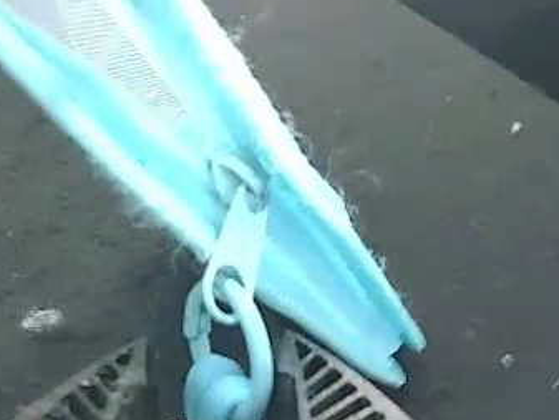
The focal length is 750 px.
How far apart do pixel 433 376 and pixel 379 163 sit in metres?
0.13

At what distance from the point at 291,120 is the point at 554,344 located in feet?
0.54

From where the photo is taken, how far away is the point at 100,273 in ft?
0.96

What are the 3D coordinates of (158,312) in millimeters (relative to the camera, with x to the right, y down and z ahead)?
(-46, 39, 284)

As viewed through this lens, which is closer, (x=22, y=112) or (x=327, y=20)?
(x=22, y=112)

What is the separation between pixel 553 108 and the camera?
0.46 m

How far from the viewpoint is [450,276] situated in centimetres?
33.6

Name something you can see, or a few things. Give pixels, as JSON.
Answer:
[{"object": "blue zip slider", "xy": [236, 181]}]

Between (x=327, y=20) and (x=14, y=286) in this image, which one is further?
(x=327, y=20)

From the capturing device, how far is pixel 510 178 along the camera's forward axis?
39.8 cm

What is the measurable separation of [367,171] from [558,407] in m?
0.14

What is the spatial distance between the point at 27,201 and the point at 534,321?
220mm

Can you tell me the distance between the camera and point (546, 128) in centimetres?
44.1

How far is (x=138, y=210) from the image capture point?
32.2cm

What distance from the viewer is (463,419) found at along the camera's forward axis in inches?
11.11

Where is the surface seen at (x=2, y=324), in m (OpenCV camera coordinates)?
(-0.100, 0.041, 0.265)

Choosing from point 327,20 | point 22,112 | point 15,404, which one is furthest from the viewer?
point 327,20

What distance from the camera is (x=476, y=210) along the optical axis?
0.37 metres
